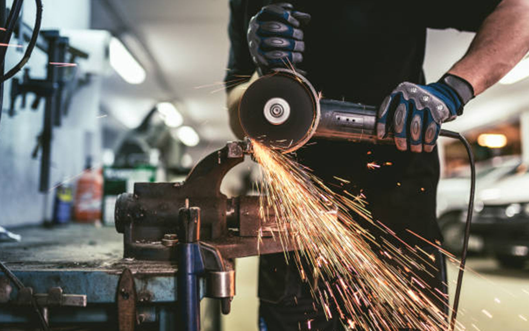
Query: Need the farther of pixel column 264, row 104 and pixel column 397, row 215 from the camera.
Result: pixel column 397, row 215
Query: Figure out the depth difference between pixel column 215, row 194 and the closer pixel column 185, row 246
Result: roughly 10.8 cm
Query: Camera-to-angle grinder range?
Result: roughly 82.8 cm
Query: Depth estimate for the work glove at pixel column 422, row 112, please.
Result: roughly 83.2 cm
